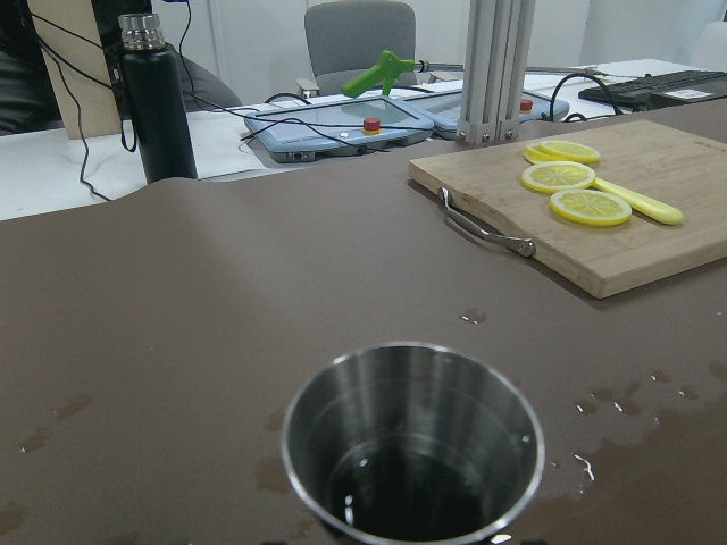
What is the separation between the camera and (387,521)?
19.5cm

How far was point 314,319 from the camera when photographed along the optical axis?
0.320 meters

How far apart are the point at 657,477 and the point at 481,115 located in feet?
1.421

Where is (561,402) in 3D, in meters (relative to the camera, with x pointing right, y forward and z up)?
(0.098, 0.261, -0.063)

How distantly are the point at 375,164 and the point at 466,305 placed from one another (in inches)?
10.19

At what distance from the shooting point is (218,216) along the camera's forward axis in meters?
0.441

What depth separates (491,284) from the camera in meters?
0.352

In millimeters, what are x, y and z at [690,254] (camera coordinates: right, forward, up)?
(221, 358, 14)

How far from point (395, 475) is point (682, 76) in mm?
1395

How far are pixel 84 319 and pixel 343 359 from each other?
0.205m

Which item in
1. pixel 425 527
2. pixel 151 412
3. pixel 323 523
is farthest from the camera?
pixel 151 412

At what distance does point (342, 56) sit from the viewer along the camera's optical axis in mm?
2039

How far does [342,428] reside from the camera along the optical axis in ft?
0.645

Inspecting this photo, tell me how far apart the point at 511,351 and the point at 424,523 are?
0.416 feet

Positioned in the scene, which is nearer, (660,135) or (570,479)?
(570,479)

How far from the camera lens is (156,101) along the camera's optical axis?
0.690 metres

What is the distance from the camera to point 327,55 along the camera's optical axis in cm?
202.2

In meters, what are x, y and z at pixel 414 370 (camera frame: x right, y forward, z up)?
(0.019, 0.200, -0.036)

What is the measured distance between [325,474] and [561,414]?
0.415 ft

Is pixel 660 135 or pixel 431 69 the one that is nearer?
pixel 660 135

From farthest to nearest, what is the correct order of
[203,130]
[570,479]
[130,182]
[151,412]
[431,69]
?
[431,69]
[203,130]
[130,182]
[151,412]
[570,479]

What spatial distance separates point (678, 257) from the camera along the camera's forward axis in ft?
1.157

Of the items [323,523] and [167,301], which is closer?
[323,523]
